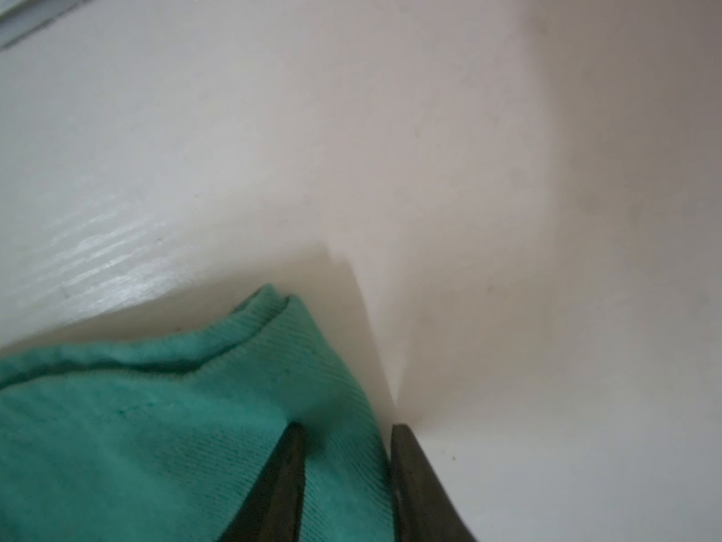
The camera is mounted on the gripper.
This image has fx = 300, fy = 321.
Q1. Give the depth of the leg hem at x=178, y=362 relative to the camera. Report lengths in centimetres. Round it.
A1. The leg hem at x=178, y=362 lies at roughly 8 centimetres from the camera.

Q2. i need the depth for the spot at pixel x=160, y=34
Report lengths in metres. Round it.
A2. The depth of the spot at pixel x=160, y=34 is 0.07 metres.

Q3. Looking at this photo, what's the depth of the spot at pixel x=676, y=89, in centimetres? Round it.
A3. Relative to the camera, the spot at pixel x=676, y=89 sits at a depth of 9 centimetres.

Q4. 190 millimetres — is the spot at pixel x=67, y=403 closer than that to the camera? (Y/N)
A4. Y

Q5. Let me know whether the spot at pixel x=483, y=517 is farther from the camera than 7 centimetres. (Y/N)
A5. Y

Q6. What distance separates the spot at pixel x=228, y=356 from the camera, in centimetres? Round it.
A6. The spot at pixel x=228, y=356 lies at roughly 8 centimetres from the camera.

